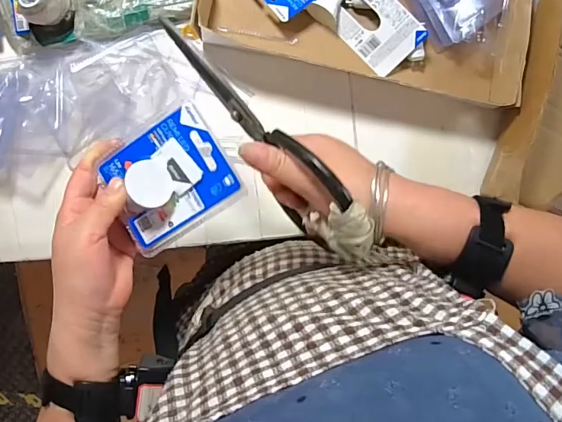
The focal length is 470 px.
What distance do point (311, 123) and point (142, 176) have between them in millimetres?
225

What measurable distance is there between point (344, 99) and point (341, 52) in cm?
5.1

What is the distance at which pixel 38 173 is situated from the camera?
0.459 metres

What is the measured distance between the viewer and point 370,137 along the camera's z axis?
0.497 meters

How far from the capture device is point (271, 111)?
485mm

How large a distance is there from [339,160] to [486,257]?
12.7cm

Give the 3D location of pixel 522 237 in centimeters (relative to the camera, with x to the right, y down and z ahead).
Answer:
(17.4, 2.0, 30.4)

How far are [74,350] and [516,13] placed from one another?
559 mm

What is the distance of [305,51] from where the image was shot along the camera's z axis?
1.564 ft

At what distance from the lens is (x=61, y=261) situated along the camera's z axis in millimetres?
305

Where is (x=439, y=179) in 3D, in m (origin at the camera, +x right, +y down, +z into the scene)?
(0.180, -0.035, 0.509)

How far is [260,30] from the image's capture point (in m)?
0.469

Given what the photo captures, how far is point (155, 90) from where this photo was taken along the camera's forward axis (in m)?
0.465

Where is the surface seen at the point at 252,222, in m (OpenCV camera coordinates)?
(-0.030, 0.012, 0.494)

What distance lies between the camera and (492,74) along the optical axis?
50.0cm

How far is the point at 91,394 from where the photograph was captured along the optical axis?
0.308 meters
